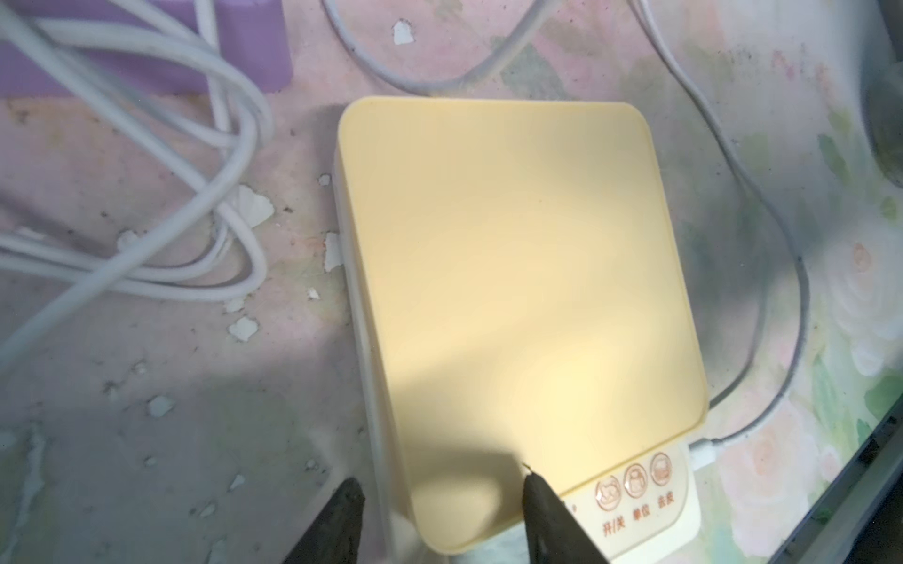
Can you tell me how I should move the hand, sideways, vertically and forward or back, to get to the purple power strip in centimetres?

In the end effector's own frame, reaching the purple power strip takes a move of 5.2 cm left, 11.3 cm up and 4.8 cm forward.

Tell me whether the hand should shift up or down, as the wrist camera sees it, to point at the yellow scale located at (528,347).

For pointing at the yellow scale, the required shift in the wrist image is up.

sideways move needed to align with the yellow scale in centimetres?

With respect to the gripper tips, the lateral displacement of the yellow scale is 2.8 cm right.

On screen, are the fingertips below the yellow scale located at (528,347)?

Yes.

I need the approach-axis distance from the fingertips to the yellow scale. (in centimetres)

Along where the gripper points, the separation between its tips and the yellow scale is 2.2 cm.

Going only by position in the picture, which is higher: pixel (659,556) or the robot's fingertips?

In the picture, the robot's fingertips appear higher than pixel (659,556).

